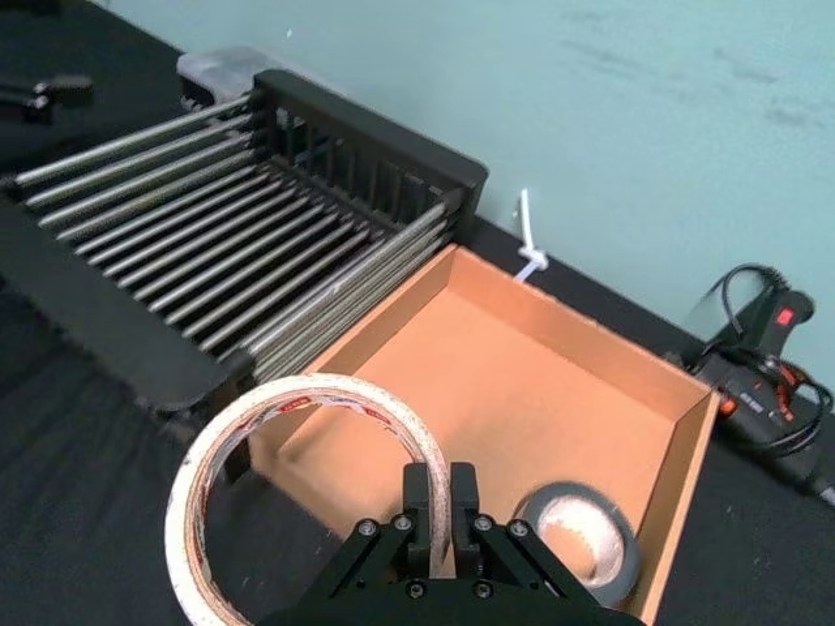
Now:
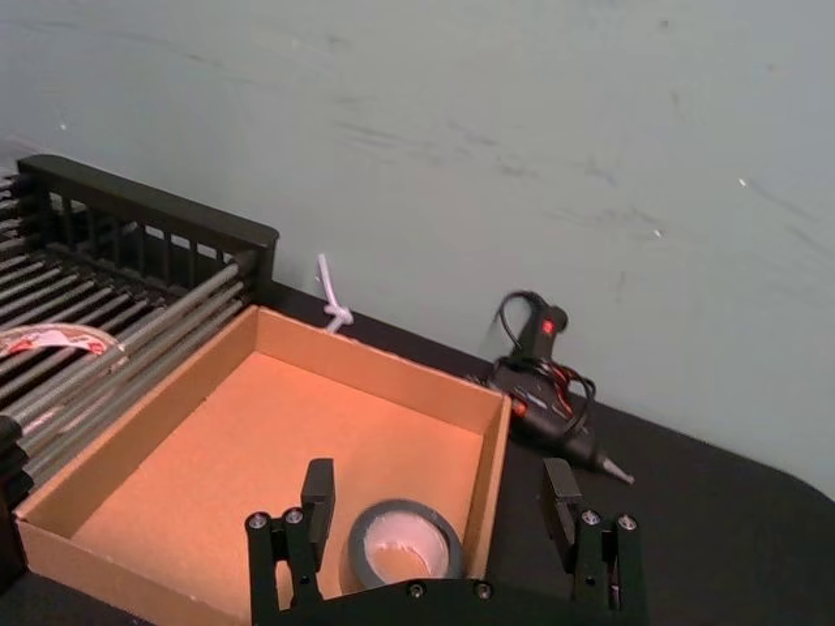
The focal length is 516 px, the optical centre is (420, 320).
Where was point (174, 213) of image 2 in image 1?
[390, 142]
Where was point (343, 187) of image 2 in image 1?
[563, 119]
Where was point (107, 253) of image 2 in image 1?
[321, 169]
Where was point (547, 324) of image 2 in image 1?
[785, 312]
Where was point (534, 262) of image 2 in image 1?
[784, 234]
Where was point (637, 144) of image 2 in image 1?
out of view
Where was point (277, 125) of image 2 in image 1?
[501, 43]
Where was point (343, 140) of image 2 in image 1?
[574, 64]
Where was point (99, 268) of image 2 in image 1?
[313, 184]
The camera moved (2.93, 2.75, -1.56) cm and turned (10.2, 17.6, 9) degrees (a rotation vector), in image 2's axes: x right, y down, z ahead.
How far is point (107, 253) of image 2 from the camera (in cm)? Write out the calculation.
Same point in image 1: (321, 169)
Lens distortion: small
With the camera's turn undone = (321, 169) rotated by (-10.2, -17.6, -9) degrees = (129, 285)
Parallax in y = 285 - 253 = 32 px
Pixels from centre = 285 - 320 = -35 px
Depth = (focal length * move down - pixels from centre * move ahead) / parallax = (516 * 2.75 - (-35) * (-1.56)) / 32 = (1419 - 54.6) / 32 = 1364.4 / 32 = 42.6 cm
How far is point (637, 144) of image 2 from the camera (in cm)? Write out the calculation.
Same point in image 1: out of view, so can't triangulate
Depth by eye: about 36.5 cm
